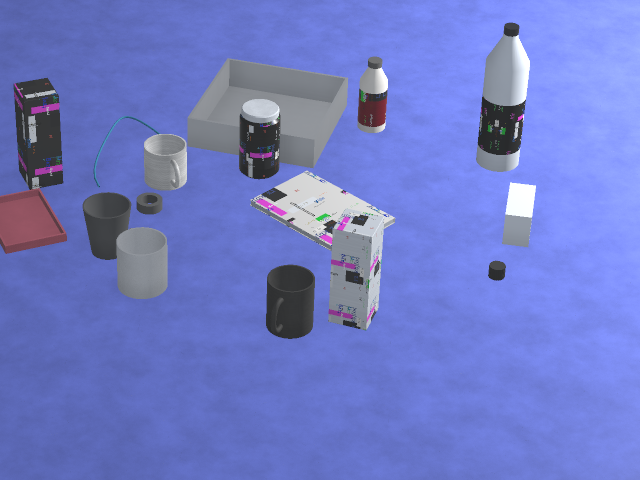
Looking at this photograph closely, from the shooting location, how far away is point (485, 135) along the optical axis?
11.955 feet

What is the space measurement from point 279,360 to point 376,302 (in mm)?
227

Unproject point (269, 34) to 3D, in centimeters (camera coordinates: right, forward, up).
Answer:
(-11.7, 414.0, 47.4)

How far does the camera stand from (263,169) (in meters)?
3.598

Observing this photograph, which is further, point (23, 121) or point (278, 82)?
point (278, 82)

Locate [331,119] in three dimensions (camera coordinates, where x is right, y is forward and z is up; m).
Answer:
(0.024, 3.748, 0.252)

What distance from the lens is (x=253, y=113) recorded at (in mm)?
3544

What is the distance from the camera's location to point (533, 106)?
390.6 cm

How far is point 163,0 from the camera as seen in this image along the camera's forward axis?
4264 millimetres

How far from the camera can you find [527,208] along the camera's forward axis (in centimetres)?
343.6

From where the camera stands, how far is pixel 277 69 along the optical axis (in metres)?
3.871

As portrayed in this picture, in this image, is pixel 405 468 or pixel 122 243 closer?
pixel 405 468

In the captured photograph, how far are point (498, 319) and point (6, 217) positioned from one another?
3.184 ft

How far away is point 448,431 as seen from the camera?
2983 millimetres

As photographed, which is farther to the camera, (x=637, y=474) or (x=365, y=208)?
(x=365, y=208)

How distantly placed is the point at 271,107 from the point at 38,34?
2.592 feet

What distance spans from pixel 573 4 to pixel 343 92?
79.9 cm
